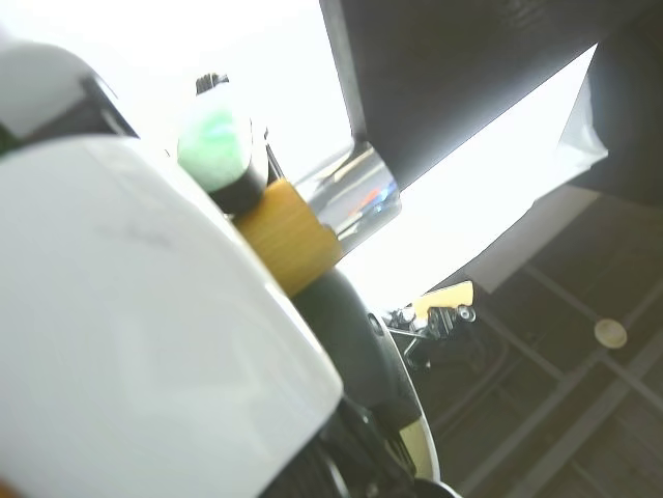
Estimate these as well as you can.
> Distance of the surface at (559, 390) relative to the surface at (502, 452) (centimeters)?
The actual distance between the surface at (502, 452) and the surface at (559, 390) is close to 44.5 centimeters.
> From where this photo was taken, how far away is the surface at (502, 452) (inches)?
In camera coordinates, the surface at (502, 452) has a depth of 68.8 inches.
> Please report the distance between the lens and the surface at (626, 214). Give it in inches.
In camera coordinates, the surface at (626, 214) has a depth of 76.3 inches.
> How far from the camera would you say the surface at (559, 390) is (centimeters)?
From the viewpoint of this photo, the surface at (559, 390) is 177.3 centimeters away.
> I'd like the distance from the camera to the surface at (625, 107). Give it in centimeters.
The surface at (625, 107) is at a depth of 54.5 centimeters.
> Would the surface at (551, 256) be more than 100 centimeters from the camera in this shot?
yes
